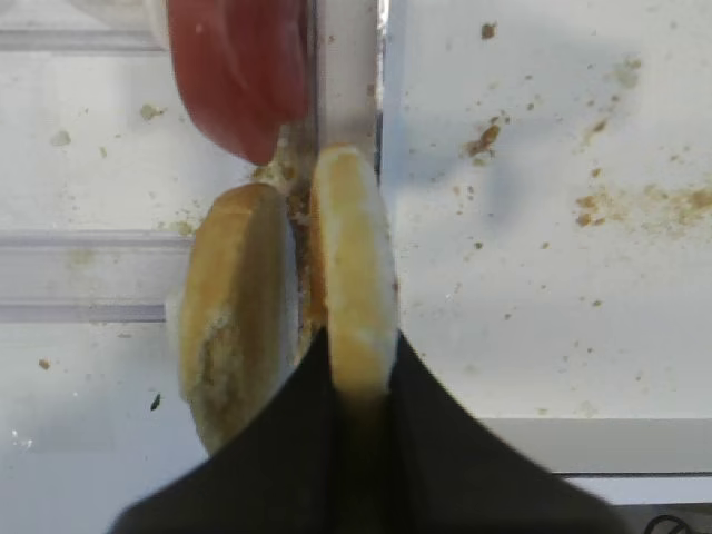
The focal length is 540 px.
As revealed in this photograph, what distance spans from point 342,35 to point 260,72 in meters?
0.075

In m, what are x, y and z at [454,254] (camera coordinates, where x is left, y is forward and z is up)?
(-0.039, 0.216, -0.005)

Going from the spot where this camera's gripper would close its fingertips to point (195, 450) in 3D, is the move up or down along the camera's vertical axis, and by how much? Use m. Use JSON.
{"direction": "down", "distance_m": 0.066}

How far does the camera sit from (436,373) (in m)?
0.234

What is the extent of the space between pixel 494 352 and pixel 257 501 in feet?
0.613

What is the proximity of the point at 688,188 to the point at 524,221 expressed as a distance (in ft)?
0.203

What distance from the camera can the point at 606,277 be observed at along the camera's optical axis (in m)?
0.220

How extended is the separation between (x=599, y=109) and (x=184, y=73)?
146 millimetres

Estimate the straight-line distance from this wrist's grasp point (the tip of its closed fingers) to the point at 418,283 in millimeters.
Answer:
102

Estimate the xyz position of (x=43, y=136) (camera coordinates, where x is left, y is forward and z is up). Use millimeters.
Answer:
(114, 201, 38)

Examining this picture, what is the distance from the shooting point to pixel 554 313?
0.738ft

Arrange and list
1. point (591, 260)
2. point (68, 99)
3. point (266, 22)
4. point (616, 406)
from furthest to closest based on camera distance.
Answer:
1. point (616, 406)
2. point (591, 260)
3. point (68, 99)
4. point (266, 22)

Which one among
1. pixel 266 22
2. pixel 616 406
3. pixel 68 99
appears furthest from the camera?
pixel 616 406

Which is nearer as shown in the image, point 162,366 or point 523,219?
point 523,219

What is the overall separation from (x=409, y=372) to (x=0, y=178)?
0.611ft

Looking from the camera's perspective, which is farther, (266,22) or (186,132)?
(186,132)

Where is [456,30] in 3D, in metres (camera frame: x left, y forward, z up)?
(-0.034, 0.189, 0.073)

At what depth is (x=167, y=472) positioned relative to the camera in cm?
25.0

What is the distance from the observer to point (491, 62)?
0.632 feet

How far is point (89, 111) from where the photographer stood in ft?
0.651

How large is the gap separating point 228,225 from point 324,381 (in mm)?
67

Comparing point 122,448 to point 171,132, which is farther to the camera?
point 122,448

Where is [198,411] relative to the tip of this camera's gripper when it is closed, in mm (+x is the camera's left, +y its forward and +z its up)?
(42, 19, -16)

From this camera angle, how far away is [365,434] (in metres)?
0.095

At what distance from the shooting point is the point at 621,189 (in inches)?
8.20

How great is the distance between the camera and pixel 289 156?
0.202 meters

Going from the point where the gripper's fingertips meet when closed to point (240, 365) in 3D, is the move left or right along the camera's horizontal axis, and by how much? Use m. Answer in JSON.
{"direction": "left", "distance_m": 0.031}
